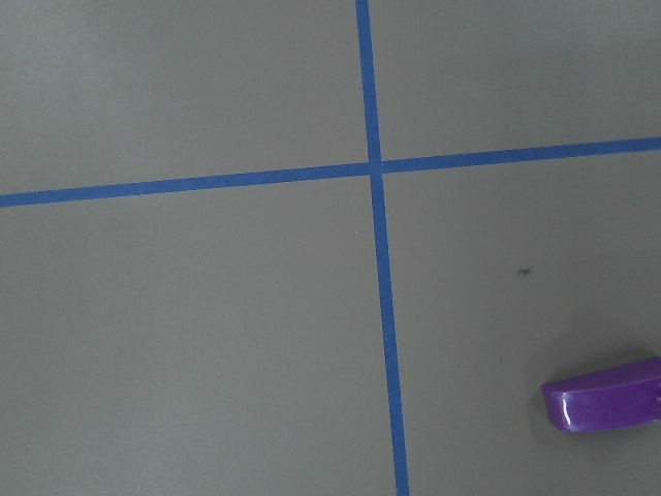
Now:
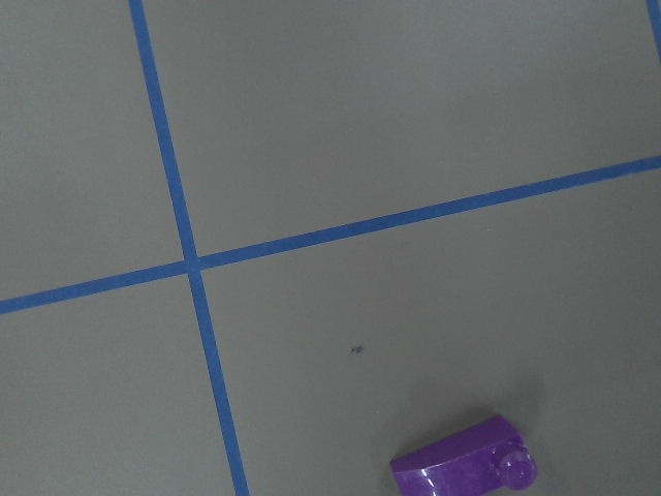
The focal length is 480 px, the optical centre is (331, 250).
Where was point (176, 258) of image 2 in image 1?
[360, 159]
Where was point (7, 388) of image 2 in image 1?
[187, 260]
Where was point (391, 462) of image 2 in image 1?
[544, 385]
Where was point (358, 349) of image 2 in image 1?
[526, 271]
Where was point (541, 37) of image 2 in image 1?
out of view
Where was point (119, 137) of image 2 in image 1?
[323, 38]
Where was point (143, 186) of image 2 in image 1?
[339, 86]
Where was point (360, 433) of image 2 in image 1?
[516, 353]
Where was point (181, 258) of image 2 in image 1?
[365, 160]
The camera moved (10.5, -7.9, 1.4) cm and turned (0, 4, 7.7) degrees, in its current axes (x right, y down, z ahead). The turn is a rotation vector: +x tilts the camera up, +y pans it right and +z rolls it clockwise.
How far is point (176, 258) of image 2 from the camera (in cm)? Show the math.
Match in image 1: (360, 159)
Lens distortion: small
With the camera's turn undone = (360, 159) rotated by (0, -4, -7.7) degrees = (314, 158)
Disparity in x = 314 - 176 = 138 px
Pixels from centre = 314 - 331 = -17 px
Depth = (focal length * move right - pixels from centre * move ahead) / disparity = (480 * 10.5 - (-17) * 1.4) / 138 = (5040 - (-23.8)) / 138 = 5063.8 / 138 = 36.7 cm
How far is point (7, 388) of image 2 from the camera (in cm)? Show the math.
Match in image 1: (187, 260)
Lens distortion: small
With the camera's turn undone = (187, 260) rotated by (0, -4, -7.7) degrees = (152, 282)
Disparity in x = 152 - 7 = 145 px
Pixels from centre = 152 - 331 = -179 px
Depth = (focal length * move right - pixels from centre * move ahead) / disparity = (480 * 10.5 - (-179) * 1.4) / 145 = (5040 - (-250.6)) / 145 = 5290.6 / 145 = 36.5 cm
